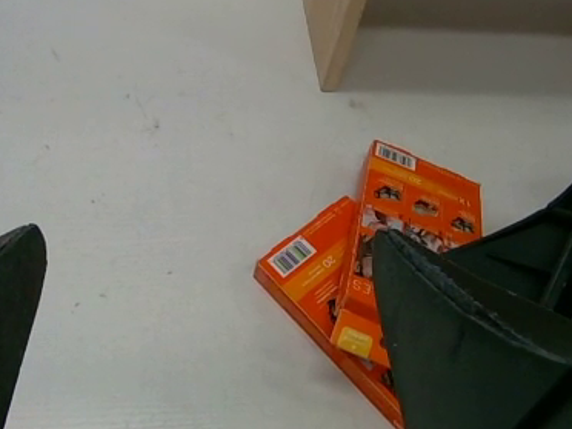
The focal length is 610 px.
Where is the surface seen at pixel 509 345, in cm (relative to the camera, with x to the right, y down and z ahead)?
(2.9, 1.7, 8.4)

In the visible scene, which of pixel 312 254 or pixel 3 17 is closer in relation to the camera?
pixel 312 254

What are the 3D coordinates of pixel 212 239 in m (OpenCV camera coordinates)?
(-0.058, 0.019, 0.478)

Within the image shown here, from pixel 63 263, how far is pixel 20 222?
0.168 feet

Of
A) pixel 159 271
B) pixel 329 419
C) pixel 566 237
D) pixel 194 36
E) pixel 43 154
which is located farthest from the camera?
pixel 194 36

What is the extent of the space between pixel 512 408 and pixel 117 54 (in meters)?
0.550

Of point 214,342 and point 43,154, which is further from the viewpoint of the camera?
point 43,154

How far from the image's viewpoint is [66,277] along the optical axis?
43.9 cm

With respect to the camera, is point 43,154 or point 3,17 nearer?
point 43,154

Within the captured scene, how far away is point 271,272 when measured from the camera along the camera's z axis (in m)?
0.444

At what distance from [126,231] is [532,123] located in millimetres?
407

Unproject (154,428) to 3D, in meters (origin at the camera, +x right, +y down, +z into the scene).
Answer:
(-0.086, 0.138, 0.396)

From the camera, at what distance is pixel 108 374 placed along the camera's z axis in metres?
0.408

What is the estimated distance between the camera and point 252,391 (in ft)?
1.381

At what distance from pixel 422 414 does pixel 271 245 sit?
36.7cm

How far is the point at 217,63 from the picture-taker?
58.2 cm

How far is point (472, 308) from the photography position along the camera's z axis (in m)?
0.098

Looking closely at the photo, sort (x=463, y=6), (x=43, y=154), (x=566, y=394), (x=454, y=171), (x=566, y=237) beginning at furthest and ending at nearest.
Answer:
(x=463, y=6)
(x=454, y=171)
(x=43, y=154)
(x=566, y=237)
(x=566, y=394)

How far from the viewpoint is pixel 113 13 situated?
59.7 cm

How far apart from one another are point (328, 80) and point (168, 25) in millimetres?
176

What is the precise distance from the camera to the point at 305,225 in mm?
500

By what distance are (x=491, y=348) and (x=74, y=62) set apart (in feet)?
1.777

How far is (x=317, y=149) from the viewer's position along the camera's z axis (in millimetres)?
545
